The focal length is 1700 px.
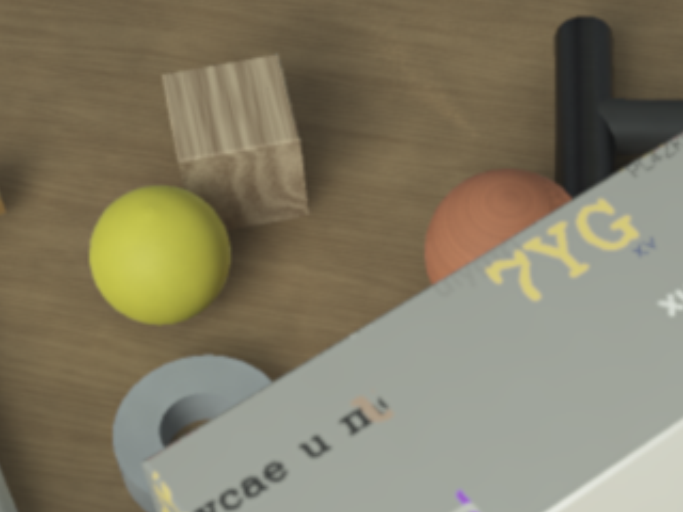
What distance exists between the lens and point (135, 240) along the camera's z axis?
0.670 m

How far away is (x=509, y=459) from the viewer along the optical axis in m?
0.311

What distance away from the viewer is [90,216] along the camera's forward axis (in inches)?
29.49

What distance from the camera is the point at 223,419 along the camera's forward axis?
321 millimetres

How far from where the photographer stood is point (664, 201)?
1.137 feet

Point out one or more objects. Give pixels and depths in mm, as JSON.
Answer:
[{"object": "box", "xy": [626, 472], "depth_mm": 313}, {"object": "cube", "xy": [237, 141], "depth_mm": 703}]
